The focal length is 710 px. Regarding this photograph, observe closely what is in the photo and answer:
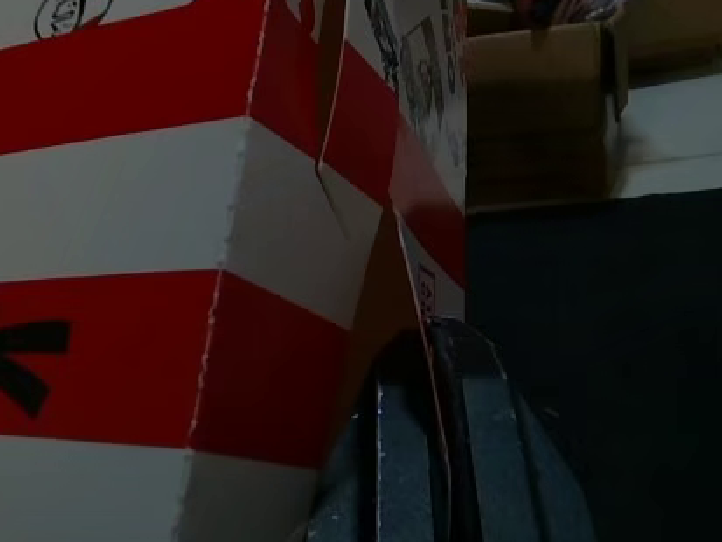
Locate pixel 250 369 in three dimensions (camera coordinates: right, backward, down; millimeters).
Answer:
(-12, -75, 10)

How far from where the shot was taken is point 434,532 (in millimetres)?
69

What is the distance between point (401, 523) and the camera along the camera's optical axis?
7.0 centimetres

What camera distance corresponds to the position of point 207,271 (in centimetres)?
7.4

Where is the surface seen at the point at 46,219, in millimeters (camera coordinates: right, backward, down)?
(-40, -88, -7)

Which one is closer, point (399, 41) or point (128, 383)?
point (128, 383)

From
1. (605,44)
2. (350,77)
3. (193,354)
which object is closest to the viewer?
(193,354)

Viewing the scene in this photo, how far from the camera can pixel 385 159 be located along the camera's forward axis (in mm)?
106

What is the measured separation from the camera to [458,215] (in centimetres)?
15.4

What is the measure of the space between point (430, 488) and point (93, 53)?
71 mm

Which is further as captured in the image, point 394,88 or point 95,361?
point 394,88

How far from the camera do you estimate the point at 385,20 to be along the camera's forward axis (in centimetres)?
11.3

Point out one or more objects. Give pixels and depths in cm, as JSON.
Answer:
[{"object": "box", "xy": [67, 257], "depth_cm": 8.5}]

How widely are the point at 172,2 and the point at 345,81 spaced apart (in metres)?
0.03

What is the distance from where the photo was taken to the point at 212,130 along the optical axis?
80mm

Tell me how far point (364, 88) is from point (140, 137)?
34mm

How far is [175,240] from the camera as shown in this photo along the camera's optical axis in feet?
0.25

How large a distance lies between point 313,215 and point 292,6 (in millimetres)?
27
